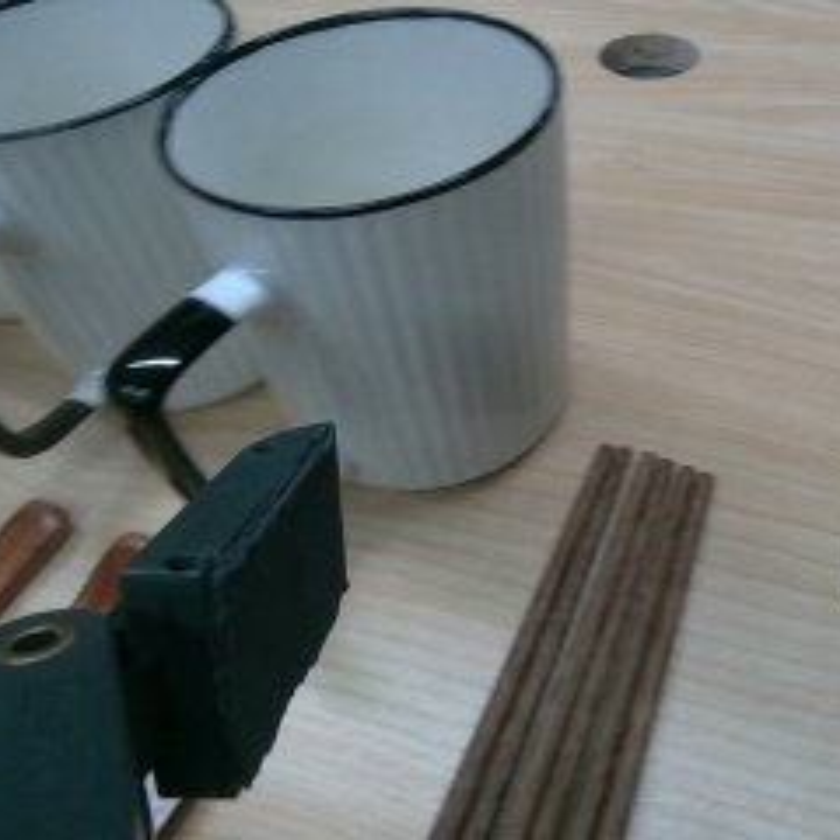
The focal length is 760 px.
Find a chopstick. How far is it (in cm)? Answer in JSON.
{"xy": [554, 757], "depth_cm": 16.1}
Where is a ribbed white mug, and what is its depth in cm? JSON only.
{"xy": [362, 145], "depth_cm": 20.7}
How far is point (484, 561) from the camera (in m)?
0.197
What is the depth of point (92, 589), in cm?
18.9
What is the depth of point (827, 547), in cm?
19.4
